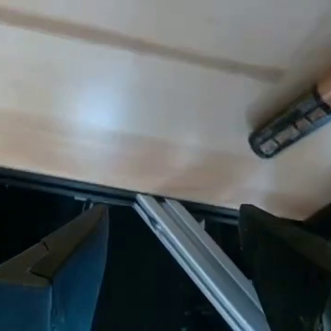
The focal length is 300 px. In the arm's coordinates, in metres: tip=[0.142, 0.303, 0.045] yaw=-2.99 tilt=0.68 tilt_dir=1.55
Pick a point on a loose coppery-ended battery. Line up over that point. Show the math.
Loose coppery-ended battery: pixel (315, 103)
Spot straight below the gripper: (185, 120)
Error right in the image ≈ 0.048 m
Error up in the image ≈ 0.020 m
Image right, in the arm's axes = (cos(yaw), sin(yaw)) = (cos(-2.99), sin(-2.99)) = (-0.989, -0.151)
Image up, in the arm's axes = (-sin(yaw), cos(yaw)) = (0.151, -0.989)
Move = error right × image right + error up × image up = 0.048 × (-0.989, -0.151) + 0.020 × (0.151, -0.989) = (-0.044, -0.027) m
Target = tip + move = (0.142, 0.303) + (-0.044, -0.027) = (0.098, 0.276) m
Distance to move = √((-0.044)² + (-0.027)²) = 0.052 m
Lined up already (within 0.02 m)? 0.052 ≥ 0.02, so no
